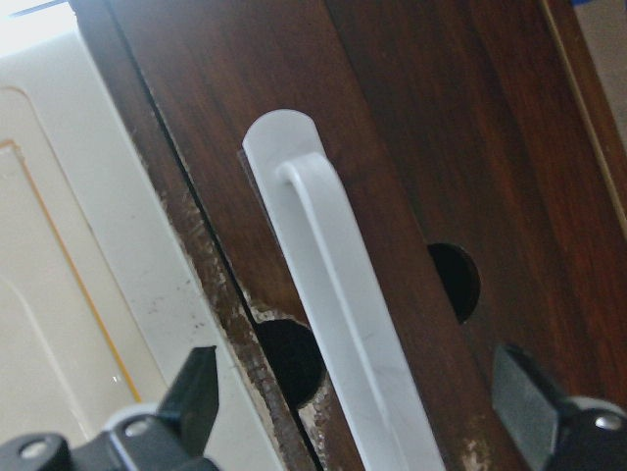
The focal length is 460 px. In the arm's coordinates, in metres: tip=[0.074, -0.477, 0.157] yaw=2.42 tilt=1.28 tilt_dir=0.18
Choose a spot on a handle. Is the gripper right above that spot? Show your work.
Handle: at (344, 324)
Going straight down, the gripper lands at: (361, 341)
Error right in the picture ≈ -0.011 m
Error up in the picture ≈ -0.008 m (measured parallel to the ground, though from here the point appears above the landing spot)
Picture right, in the arm's axes = (cos(yaw), sin(yaw)) = (cos(2.42), sin(2.42)) = (-0.751, 0.661)
Picture up, in the arm's axes = (-sin(yaw), cos(yaw)) = (-0.661, -0.751)
Move = error right × picture right + error up × picture up = -0.011 × (-0.751, 0.661) + (-0.008) × (-0.661, -0.751) = (0.014, -0.001) m
New position = tip + move = (0.074, -0.477) + (0.014, -0.001) = (0.088, -0.478) m
Distance to move = √(0.014² + (-0.001)²) = 0.014 m
Lined up (within 0.02 m)? 0.014 < 0.02, so yes
